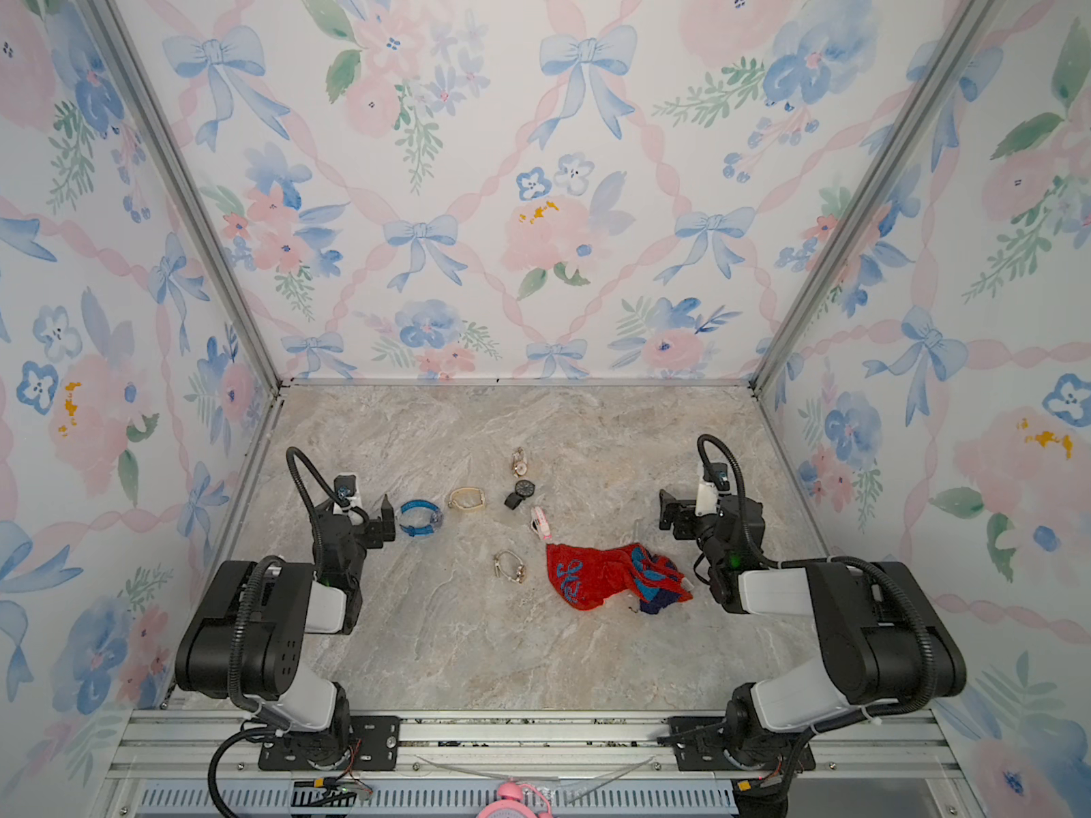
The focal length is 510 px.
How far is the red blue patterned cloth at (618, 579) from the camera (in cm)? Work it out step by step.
Edge pixels: (549, 579), (686, 579)
Real size ≈ 23.3 cm
Size in the image = 686 - 549 = 137 px
Distance = focal length × real size / size in the image = 510 × 23.3 / 137 = 86.7 cm
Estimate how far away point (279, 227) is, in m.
0.972
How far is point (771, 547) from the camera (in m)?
0.970
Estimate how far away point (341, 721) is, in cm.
67.2
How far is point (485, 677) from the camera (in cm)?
82.3
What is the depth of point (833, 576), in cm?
50.7
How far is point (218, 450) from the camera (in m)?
1.062
